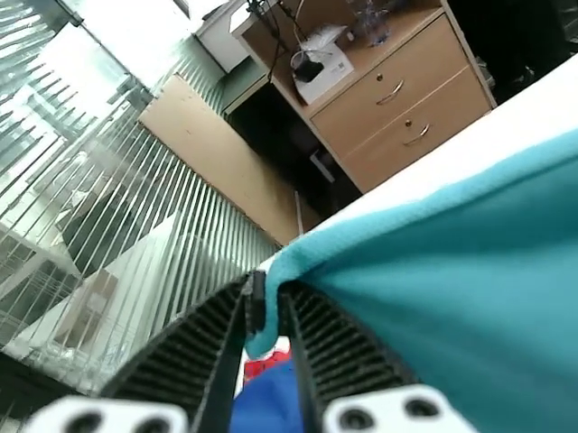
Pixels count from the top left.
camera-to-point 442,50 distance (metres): 1.53
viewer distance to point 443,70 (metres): 1.57
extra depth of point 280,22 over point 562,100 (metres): 1.38
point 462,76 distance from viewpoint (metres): 1.59
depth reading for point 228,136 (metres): 1.74
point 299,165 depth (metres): 2.25
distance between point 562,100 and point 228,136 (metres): 1.40
